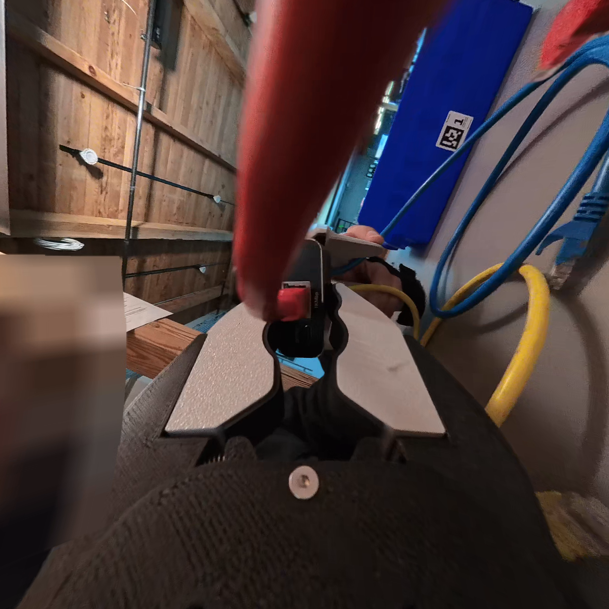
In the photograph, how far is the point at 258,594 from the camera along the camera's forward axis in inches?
1.49

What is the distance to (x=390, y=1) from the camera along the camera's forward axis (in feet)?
0.094

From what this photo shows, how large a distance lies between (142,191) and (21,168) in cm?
119.5

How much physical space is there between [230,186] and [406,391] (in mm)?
5527

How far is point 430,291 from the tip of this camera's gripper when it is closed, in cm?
15.9

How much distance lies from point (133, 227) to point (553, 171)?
11.609 ft

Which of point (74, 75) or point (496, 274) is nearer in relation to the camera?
point (496, 274)

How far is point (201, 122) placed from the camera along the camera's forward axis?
3.650m

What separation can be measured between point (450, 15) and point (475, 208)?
0.240 meters

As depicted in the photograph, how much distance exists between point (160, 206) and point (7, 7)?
2049 millimetres

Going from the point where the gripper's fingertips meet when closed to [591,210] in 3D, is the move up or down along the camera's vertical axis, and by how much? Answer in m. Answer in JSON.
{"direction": "up", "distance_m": 0.030}

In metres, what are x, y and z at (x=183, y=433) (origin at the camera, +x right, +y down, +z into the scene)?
(-0.030, 0.032, 0.062)

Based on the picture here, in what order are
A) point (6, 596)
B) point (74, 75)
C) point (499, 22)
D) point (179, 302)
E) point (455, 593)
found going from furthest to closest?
point (179, 302), point (74, 75), point (499, 22), point (6, 596), point (455, 593)

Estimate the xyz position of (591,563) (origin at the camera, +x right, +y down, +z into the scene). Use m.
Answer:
(0.081, 0.073, 0.072)

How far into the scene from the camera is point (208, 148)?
359.9 cm

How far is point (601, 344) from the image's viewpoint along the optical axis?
0.299 feet

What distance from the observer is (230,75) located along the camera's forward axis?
3.861 m

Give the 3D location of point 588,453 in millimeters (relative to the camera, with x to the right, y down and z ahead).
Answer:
(93, 48, 83)

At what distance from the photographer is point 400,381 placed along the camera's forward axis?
75 mm

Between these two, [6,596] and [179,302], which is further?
[179,302]

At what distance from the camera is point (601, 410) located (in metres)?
0.084

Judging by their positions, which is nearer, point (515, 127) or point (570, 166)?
point (570, 166)

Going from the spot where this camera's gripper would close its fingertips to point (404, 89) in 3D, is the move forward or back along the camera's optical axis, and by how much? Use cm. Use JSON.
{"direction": "forward", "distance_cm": 16.2}

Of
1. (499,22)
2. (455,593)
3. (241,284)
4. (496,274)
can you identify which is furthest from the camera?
(499,22)

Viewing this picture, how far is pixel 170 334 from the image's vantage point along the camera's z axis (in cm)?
99.1

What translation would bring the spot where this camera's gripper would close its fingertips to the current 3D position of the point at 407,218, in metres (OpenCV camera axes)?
(0.139, -0.107, 0.199)

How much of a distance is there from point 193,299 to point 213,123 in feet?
9.398
